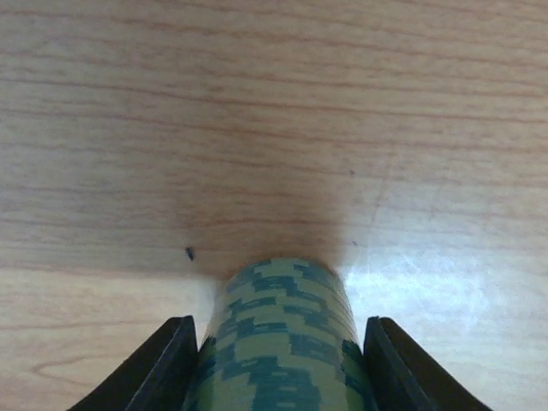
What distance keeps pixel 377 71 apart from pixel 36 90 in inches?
3.34

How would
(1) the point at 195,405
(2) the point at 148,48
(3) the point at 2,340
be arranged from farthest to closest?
(3) the point at 2,340, (2) the point at 148,48, (1) the point at 195,405

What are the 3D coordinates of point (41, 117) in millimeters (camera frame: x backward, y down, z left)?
(-101, -22, 59)

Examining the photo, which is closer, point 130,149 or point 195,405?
point 195,405

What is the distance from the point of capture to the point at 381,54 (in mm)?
97

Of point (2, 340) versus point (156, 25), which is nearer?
point (156, 25)

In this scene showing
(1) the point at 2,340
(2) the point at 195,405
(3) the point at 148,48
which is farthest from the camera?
(1) the point at 2,340

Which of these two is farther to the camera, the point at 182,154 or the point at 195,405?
the point at 182,154

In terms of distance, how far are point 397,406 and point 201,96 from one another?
0.262 ft

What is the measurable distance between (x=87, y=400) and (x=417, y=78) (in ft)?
0.315

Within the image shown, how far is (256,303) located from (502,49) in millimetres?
86

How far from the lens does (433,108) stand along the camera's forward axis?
101 millimetres

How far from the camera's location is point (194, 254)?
114 mm

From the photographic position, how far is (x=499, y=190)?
0.355ft

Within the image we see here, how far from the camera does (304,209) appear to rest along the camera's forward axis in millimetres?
110

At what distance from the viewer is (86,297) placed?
0.118 meters

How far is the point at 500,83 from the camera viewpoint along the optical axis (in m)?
0.099

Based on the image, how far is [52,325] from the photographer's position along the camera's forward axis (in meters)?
0.121

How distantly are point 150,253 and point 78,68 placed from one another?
52 mm

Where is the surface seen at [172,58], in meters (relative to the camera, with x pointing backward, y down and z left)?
(-0.097, -0.036, 0.025)

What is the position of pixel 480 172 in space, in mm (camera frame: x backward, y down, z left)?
(-107, -9, -56)

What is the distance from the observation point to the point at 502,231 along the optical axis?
0.112m

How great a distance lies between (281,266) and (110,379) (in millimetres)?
53
